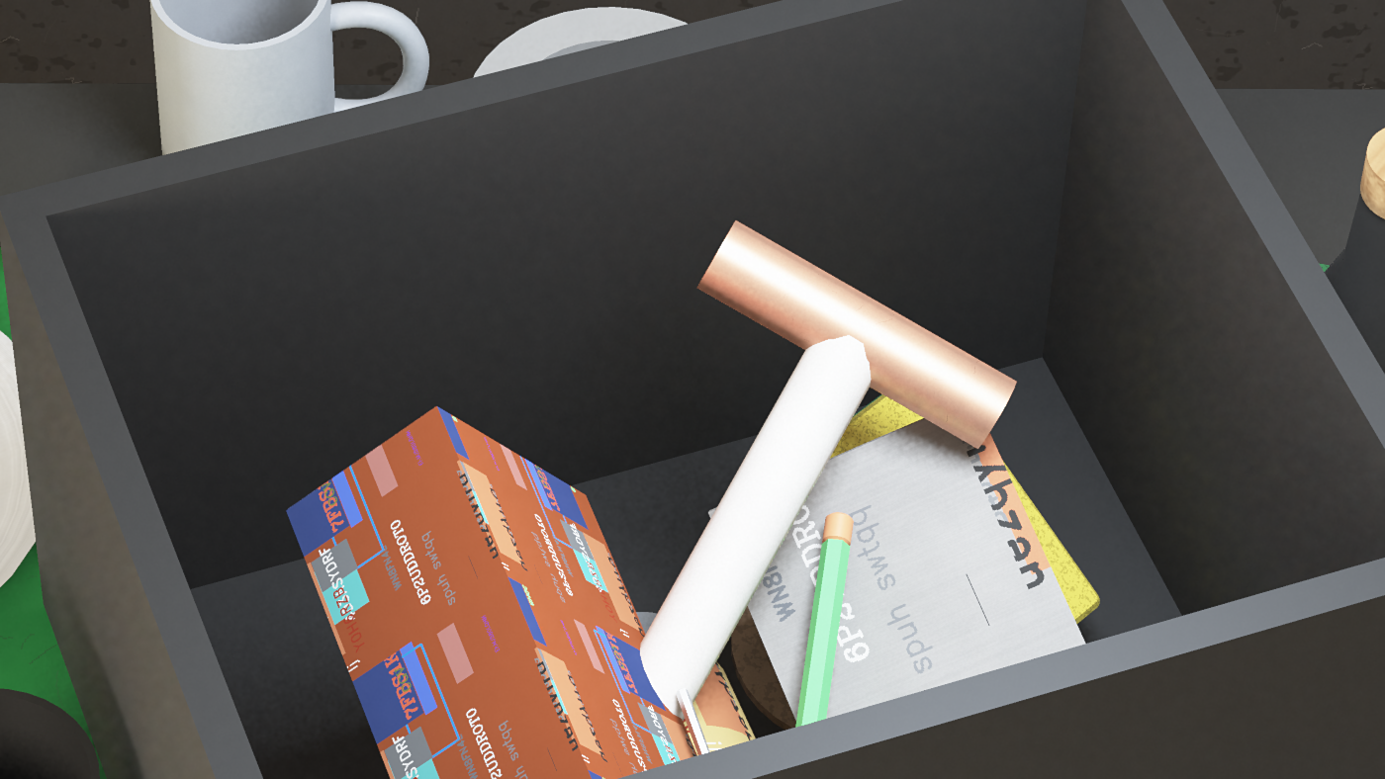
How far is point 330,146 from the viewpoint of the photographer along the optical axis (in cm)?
166.8

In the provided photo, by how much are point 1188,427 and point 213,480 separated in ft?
1.130

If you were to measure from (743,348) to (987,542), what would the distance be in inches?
6.46

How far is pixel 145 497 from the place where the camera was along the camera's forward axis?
157.0cm

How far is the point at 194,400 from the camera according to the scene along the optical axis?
174.1cm

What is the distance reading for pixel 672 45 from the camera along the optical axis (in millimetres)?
1700

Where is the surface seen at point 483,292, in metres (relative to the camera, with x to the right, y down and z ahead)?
(-0.073, -0.034, 1.753)

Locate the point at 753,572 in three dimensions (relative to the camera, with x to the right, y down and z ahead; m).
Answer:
(0.020, 0.061, 1.677)

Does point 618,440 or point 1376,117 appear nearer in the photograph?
point 618,440

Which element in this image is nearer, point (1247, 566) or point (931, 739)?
point (931, 739)

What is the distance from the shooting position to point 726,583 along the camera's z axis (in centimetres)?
167.1

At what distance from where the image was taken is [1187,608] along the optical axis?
5.959ft

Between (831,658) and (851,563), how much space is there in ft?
0.136

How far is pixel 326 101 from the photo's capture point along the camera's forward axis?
1.924 metres

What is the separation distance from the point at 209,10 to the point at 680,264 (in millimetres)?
263

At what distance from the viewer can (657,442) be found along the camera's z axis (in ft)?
6.084

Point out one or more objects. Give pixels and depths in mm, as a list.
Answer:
- hammer (800,434): 1686 mm

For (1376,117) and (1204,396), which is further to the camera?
(1376,117)
